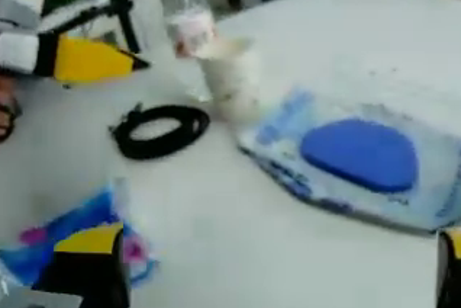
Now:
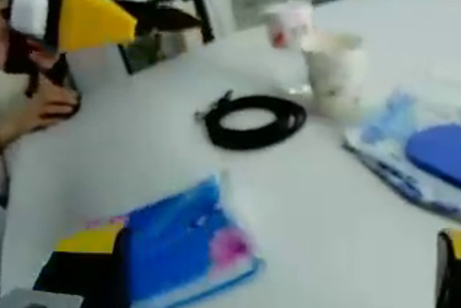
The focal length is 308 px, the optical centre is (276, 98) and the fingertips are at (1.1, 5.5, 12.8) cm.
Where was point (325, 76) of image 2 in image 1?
[222, 81]
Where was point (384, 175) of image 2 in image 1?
[276, 174]
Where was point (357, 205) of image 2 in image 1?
[247, 205]
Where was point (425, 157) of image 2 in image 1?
[318, 154]
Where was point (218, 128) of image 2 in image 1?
[127, 140]
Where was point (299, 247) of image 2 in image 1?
[190, 248]
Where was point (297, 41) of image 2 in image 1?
[197, 49]
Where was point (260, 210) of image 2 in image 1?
[157, 215]
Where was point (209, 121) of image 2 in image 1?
[119, 134]
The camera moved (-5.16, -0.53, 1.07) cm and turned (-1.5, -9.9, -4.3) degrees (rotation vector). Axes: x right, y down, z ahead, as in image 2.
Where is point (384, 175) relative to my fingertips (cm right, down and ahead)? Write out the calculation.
In image 1: (276, 174)
Lens distortion: too large to triangulate
Estimated depth ≈ 24.0 cm
Right of the camera ≈ 9.0 cm
Down from the camera ≈ 6.4 cm
From the fingertips = (right, down, depth) − fingertips = (9.0, 6.4, 24.0) − (1.1, 5.5, 12.8) = (7.9, 0.9, 11.2) cm
Between the fingers? no
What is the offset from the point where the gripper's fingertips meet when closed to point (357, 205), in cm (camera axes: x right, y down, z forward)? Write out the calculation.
In image 1: (247, 205)
Lens distortion: too large to triangulate
Estimated depth ≈ 22.4 cm
Right of the camera ≈ 6.3 cm
Down from the camera ≈ 8.3 cm
From the fingertips = (right, down, depth) − fingertips = (6.3, 8.3, 22.4) − (1.1, 5.5, 12.8) = (5.2, 2.8, 9.6) cm
Between the fingers? no
